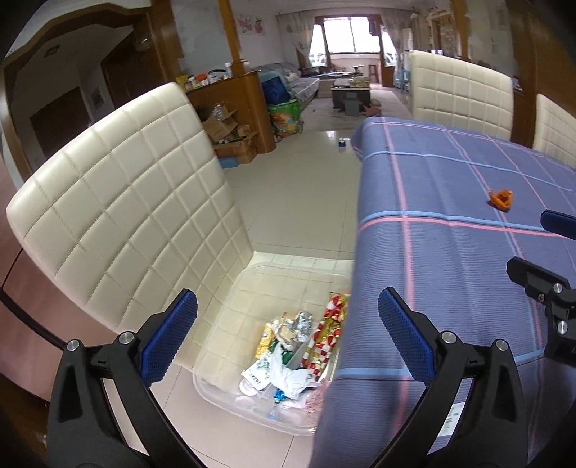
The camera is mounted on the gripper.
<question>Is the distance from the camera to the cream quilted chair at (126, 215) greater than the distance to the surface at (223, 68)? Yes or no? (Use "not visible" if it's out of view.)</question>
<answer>No</answer>
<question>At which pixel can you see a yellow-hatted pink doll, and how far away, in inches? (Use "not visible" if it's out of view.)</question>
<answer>not visible</answer>
